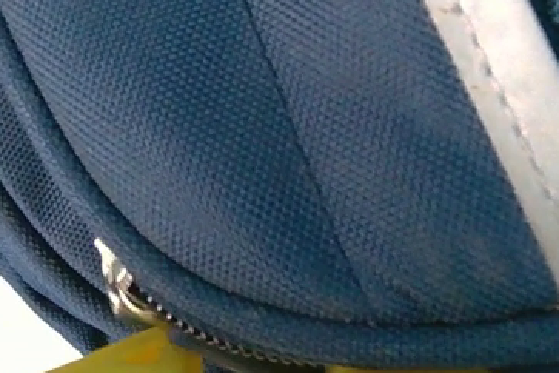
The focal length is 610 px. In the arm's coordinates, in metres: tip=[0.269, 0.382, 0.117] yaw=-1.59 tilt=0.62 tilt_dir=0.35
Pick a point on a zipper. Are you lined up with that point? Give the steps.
Zipper: pixel (219, 339)
Spot straight below the gripper: (260, 353)
Offset right in the image: about 0.000 m
Offset up in the image: about 0.007 m
Image right, in the arm's axes = (cos(yaw), sin(yaw)) = (cos(-1.59), sin(-1.59)) = (-0.019, -1.000)
Image up, in the arm's axes = (-sin(yaw), cos(yaw)) = (1.000, -0.019)
Move = offset right * image right + offset up * image up = 0.000 * (-0.019, -1.000) + 0.007 * (1.000, -0.019) = (0.007, 0.000) m
New position = tip + move = (0.269, 0.382) + (0.007, 0.000) = (0.276, 0.382) m
Distance to move = sqrt(0.007^2 + 0.000^2) = 0.007 m
Lined up (within 0.02 m)? 0.007 < 0.02, so yes
